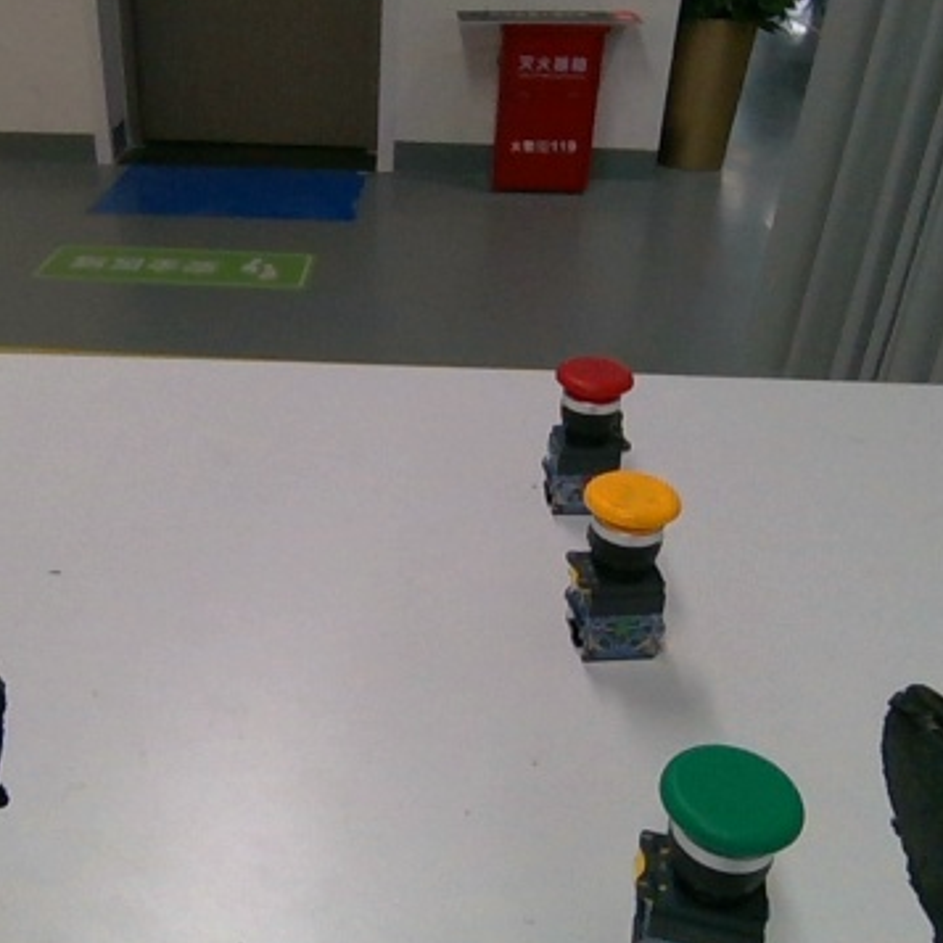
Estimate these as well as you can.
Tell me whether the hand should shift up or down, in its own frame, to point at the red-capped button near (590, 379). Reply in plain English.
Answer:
To aim directly at the red-capped button near (590, 379), the end effector must shift, in its own frame, down.
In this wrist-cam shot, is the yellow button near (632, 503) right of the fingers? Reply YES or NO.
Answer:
YES
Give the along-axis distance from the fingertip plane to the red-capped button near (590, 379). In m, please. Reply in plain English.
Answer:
The forward offset of the red-capped button near (590, 379) from the gripper's fingertips along the gripper's pointing direction is 0.389 metres.
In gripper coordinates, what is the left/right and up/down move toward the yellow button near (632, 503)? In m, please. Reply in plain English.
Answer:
The alignment correction needed for the yellow button near (632, 503) in gripper coordinates is 0.105 metres right and 0.143 metres down.
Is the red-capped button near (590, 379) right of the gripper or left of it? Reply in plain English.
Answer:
With the gripper as reference, the red-capped button near (590, 379) sits to the right.
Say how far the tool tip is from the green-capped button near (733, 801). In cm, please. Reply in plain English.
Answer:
The separation between the fingertips and the green-capped button near (733, 801) measures 20.6 centimetres.
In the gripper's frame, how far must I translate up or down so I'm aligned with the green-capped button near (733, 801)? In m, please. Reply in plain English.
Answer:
The gripper's vertical error to the green-capped button near (733, 801), expressed in its own frame, is 0.140 metres down.
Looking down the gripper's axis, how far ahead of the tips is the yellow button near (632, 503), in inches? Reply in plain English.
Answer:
The approach-axis offset between the TCP and the yellow button near (632, 503) is 10.7 inches.
